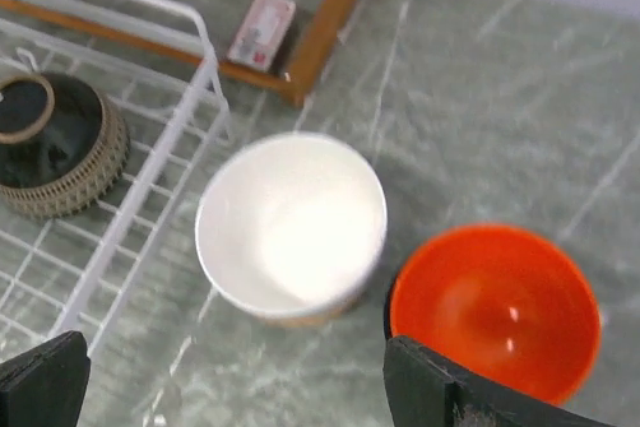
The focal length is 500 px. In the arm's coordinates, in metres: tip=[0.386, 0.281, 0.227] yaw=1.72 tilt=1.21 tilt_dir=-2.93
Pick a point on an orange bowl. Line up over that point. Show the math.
Orange bowl: pixel (494, 310)
Going straight down, the gripper lands at: (298, 403)
Offset right in the image ≈ 0.126 m
Offset up in the image ≈ 0.052 m
Image right, in the arm's axes = (cos(yaw), sin(yaw)) = (cos(1.72), sin(1.72)) = (-0.149, 0.989)
Image up, in the arm's axes = (-sin(yaw), cos(yaw)) = (-0.989, -0.149)
Move = offset right × image right + offset up × image up = 0.126 × (-0.149, 0.989) + 0.052 × (-0.989, -0.149) = (-0.070, 0.117) m
New position = tip + move = (0.386, 0.281) + (-0.070, 0.117) = (0.316, 0.398) m
Distance to move = √((-0.070)² + 0.117²) = 0.136 m
Lined up before moving (within 0.02 m)? 0.136 ≥ 0.02, so no
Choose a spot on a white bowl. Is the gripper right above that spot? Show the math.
White bowl: pixel (292, 227)
Going straight down, the gripper lands at: (298, 403)
Offset right in the image ≈ 0.001 m
Offset up in the image ≈ 0.115 m
Image right, in the arm's axes = (cos(yaw), sin(yaw)) = (cos(1.72), sin(1.72)) = (-0.149, 0.989)
Image up, in the arm's axes = (-sin(yaw), cos(yaw)) = (-0.989, -0.149)
Move = offset right × image right + offset up × image up = 0.001 × (-0.149, 0.989) + 0.115 × (-0.989, -0.149) = (-0.114, -0.016) m
New position = tip + move = (0.386, 0.281) + (-0.114, -0.016) = (0.272, 0.265) m
Distance to move = √((-0.114)² + (-0.016)²) = 0.115 m
Lined up (within 0.02 m)? 0.115 ≥ 0.02, so no
